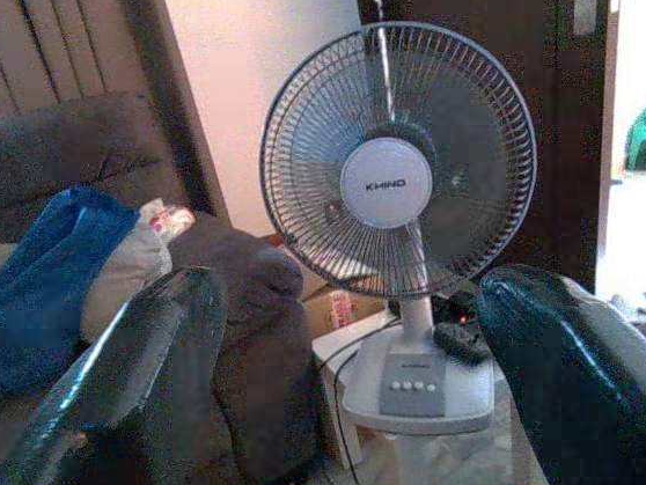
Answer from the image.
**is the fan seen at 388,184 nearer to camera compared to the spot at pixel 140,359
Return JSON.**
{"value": false}

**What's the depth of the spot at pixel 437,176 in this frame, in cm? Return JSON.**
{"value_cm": 59.3}

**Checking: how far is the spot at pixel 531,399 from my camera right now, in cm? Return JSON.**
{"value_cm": 8.2}

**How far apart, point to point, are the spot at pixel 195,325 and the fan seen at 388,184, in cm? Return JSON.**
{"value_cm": 46.7}

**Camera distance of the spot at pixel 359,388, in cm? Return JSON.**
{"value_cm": 77.2}

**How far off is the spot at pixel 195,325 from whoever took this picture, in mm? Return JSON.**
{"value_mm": 81}

